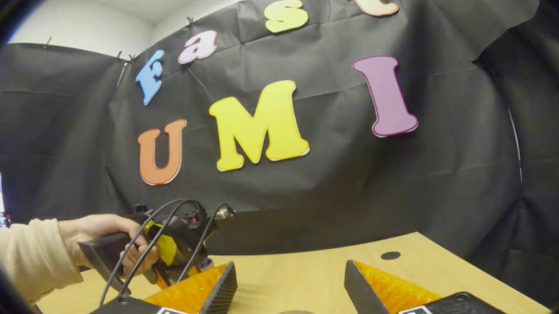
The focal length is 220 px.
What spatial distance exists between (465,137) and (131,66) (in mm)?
1960

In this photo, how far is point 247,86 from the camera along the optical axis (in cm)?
83.4

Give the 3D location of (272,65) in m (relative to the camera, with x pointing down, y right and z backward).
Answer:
(-0.421, -0.032, -0.819)

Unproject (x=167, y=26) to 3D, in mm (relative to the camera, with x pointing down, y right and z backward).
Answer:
(-1225, -941, -1289)

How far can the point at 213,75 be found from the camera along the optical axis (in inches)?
35.58

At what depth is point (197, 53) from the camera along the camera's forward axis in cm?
98.5

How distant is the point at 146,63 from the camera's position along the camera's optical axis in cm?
114.4

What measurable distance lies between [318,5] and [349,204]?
1.024 meters

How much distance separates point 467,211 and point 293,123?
68.7 centimetres

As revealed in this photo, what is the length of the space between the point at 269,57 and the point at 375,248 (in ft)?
2.968

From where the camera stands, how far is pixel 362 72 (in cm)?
63.2

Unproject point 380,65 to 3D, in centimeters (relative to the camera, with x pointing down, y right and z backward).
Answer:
(-34.7, 32.6, -60.6)

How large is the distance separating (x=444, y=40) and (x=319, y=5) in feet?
1.973

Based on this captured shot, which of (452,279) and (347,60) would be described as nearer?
(452,279)

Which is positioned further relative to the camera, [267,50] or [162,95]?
[162,95]

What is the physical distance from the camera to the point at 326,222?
676 mm

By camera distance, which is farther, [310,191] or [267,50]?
[267,50]

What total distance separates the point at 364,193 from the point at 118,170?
1.234 metres

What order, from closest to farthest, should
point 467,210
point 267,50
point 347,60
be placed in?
point 467,210, point 347,60, point 267,50

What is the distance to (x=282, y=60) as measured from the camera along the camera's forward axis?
80.9 centimetres

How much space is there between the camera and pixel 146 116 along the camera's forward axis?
39.98 inches

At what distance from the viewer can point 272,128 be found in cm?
77.1

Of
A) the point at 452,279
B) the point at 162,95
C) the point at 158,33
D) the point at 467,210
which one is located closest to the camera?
the point at 452,279
